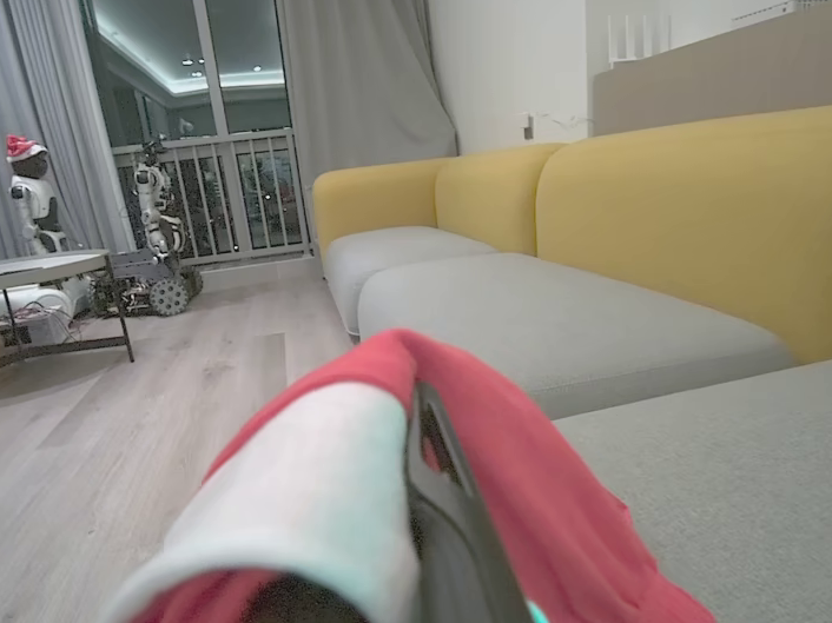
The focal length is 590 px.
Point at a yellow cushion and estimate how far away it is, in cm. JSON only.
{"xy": [811, 220], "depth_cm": 91.3}
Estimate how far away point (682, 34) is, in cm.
200.2
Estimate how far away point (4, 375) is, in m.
2.56
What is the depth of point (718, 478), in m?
0.53
